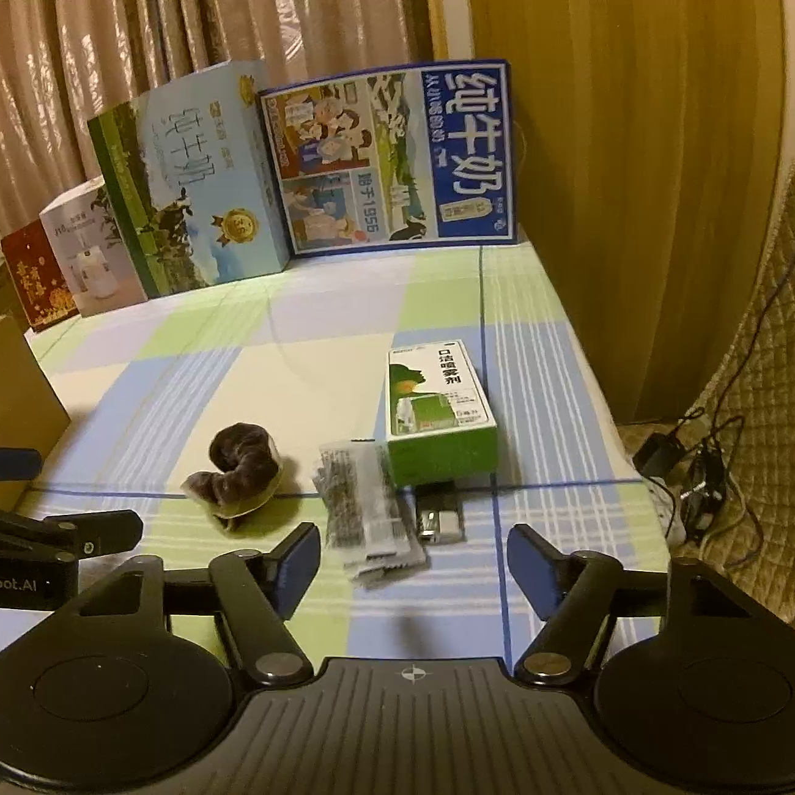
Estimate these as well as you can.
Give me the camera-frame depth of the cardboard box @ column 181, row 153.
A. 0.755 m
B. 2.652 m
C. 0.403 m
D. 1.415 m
C
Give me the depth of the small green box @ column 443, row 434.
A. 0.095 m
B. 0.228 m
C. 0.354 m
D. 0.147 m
B
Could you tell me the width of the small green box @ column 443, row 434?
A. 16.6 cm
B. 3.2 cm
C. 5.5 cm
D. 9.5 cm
C
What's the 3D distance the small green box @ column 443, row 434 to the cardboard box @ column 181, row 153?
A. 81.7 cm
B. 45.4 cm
B
